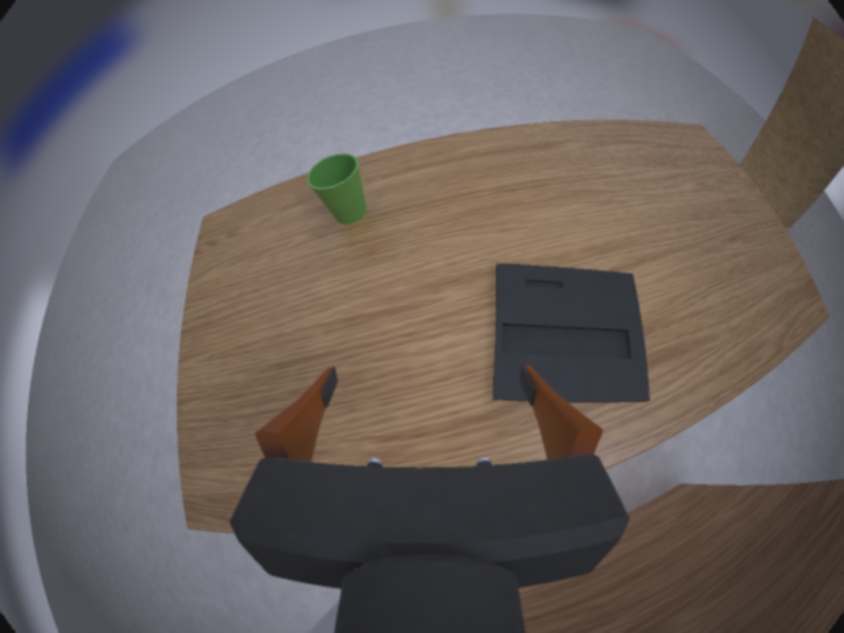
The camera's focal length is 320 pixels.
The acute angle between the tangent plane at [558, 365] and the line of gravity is 90 degrees.
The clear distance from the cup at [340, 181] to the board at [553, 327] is 19 cm.
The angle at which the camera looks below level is 65 degrees.
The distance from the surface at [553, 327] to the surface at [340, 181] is 33 cm.
